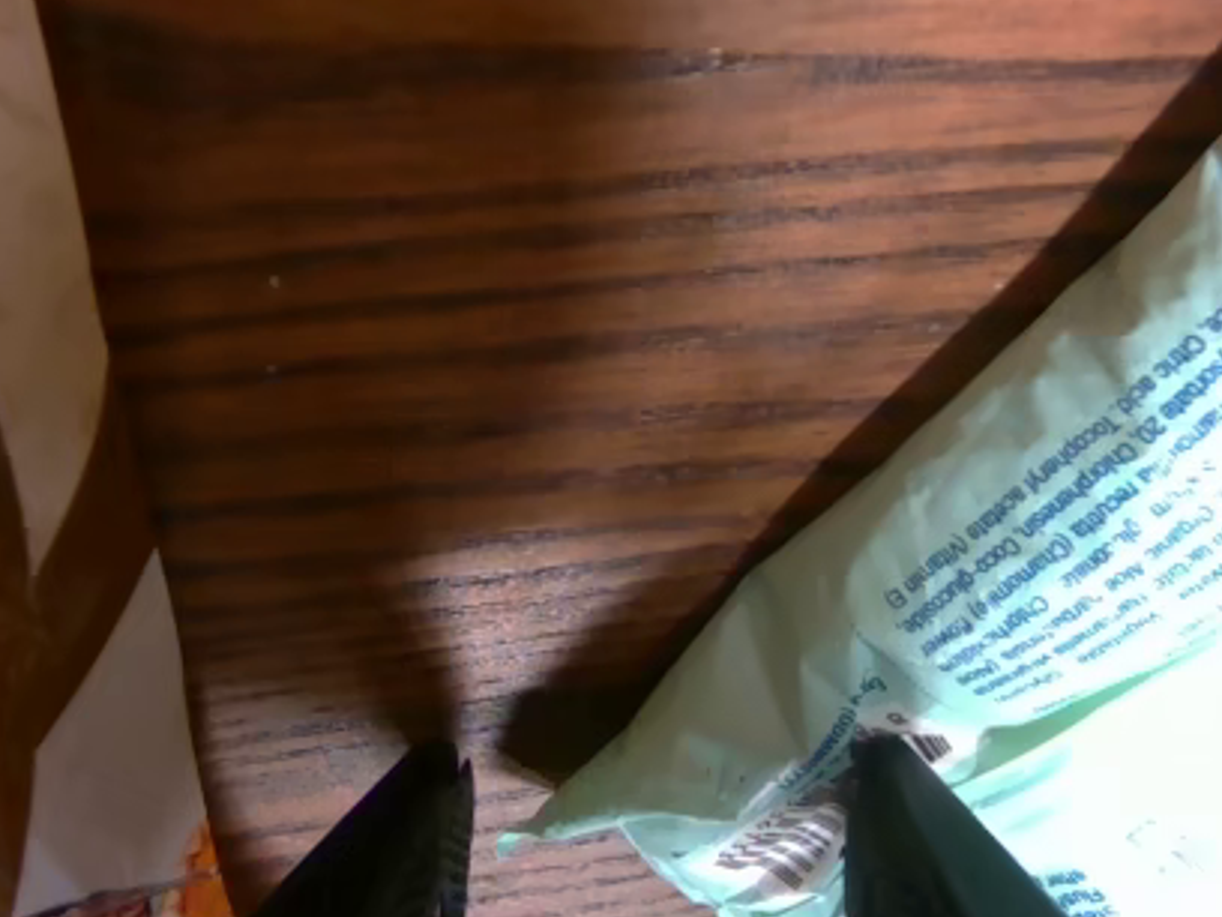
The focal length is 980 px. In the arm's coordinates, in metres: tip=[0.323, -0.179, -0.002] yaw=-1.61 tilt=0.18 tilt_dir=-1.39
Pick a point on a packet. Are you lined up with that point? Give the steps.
Packet: pixel (1151, 588)
Spot straight below the gripper: (633, 790)
Error right in the picture ≈ 0.043 m
Error up in the picture ≈ 0.025 m
Picture right, in the arm's axes = (cos(yaw), sin(yaw)) = (cos(-1.61), sin(-1.61)) = (-0.039, -0.999)
Picture up, in the arm's axes = (-sin(yaw), cos(yaw)) = (0.999, -0.039)
Move = error right × picture right + error up × picture up = 0.043 × (-0.039, -0.999) + 0.025 × (0.999, -0.039) = (0.023, -0.044) m
New position = tip + move = (0.323, -0.179) + (0.023, -0.044) = (0.346, -0.223) m
Distance to move = √(0.023² + (-0.044)²) = 0.050 m
Lined up (within 0.02 m)? 0.050 ≥ 0.02, so no
